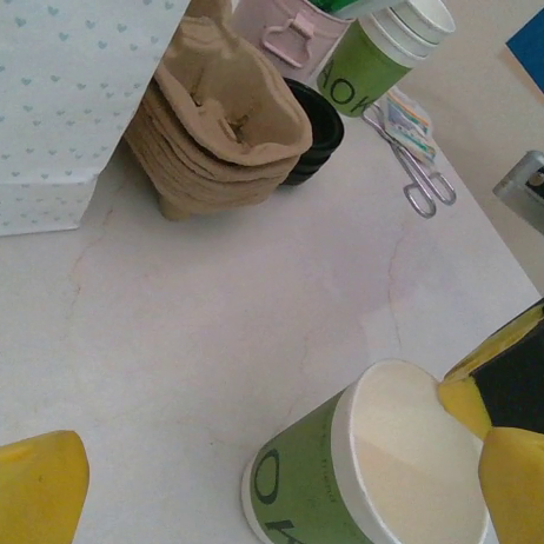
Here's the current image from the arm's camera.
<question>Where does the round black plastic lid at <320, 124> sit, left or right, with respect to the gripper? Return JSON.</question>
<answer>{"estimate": "right"}</answer>
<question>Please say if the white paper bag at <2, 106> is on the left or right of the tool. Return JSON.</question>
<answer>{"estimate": "left"}</answer>
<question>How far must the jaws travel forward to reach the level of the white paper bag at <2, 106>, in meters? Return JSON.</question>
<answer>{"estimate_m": 0.123}</answer>
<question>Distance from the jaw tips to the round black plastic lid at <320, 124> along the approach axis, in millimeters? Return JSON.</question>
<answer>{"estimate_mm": 364}</answer>
